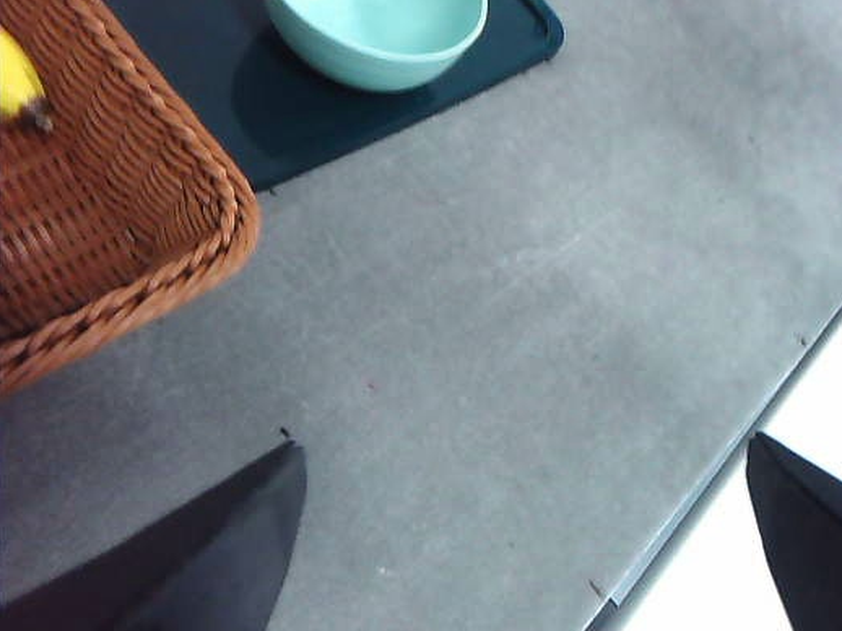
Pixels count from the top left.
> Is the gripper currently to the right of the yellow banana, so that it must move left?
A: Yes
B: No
A: Yes
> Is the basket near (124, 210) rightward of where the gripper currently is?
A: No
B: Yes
A: No
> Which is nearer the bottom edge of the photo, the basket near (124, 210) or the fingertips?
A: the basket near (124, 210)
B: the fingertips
B: the fingertips
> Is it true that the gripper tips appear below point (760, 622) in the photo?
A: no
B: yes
A: no
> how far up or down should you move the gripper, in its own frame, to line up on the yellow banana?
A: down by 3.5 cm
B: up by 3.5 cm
B: up by 3.5 cm
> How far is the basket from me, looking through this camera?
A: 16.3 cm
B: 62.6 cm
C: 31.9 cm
C: 31.9 cm
